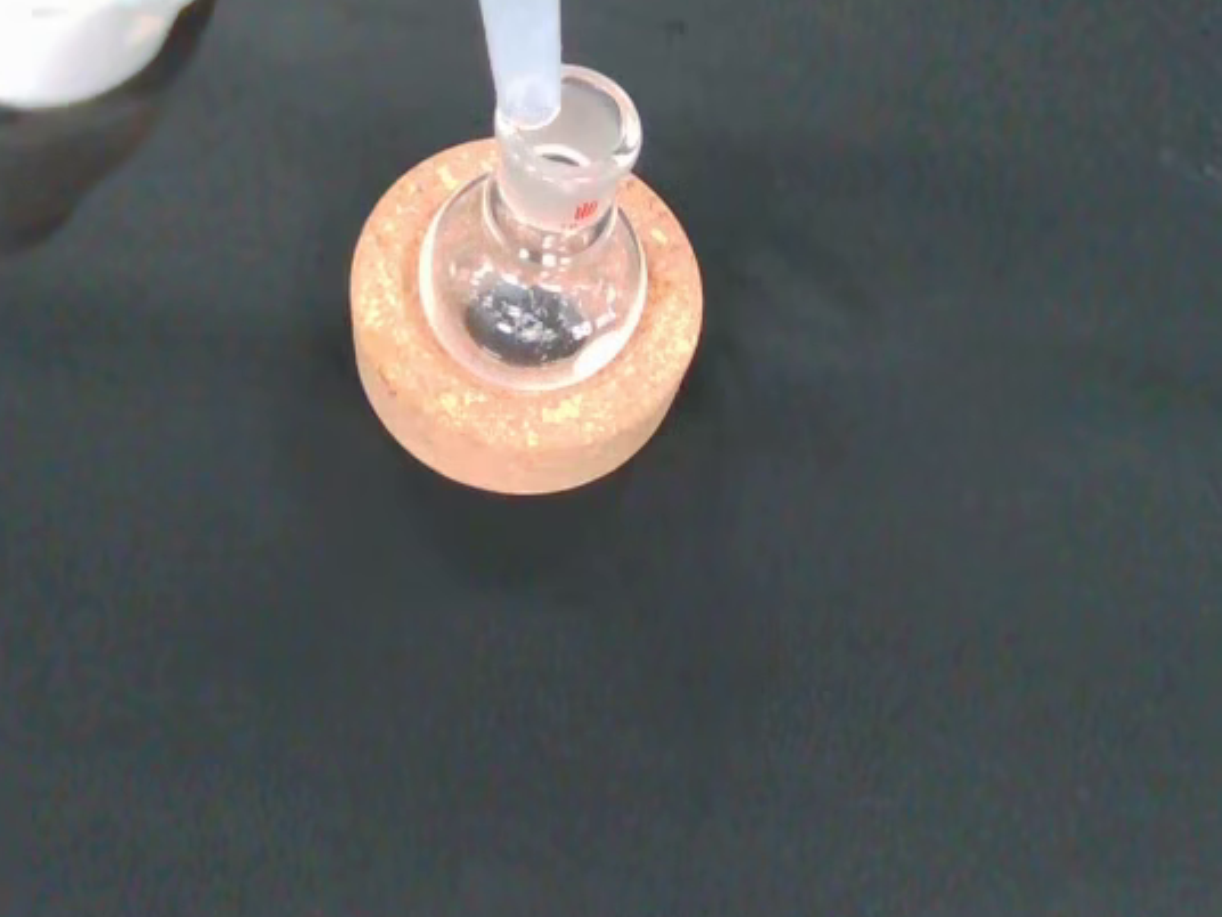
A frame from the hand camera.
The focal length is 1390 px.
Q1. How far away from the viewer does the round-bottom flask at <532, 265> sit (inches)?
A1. 11.1 in

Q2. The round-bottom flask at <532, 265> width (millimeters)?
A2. 43 mm

